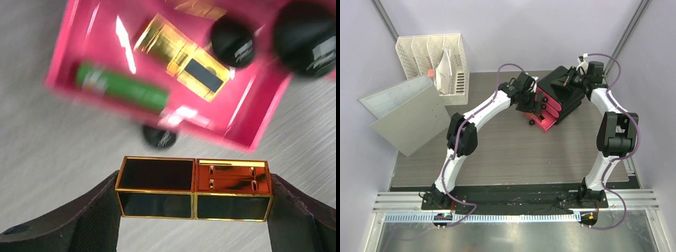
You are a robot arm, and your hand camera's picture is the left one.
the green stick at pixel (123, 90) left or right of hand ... Left.
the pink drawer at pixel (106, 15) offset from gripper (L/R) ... Left 6.7 cm.
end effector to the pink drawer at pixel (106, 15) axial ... 11.7 cm.
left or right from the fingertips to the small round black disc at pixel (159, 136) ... Left.
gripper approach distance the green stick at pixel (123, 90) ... 7.6 cm.
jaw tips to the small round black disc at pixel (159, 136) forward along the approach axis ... 5.5 cm.
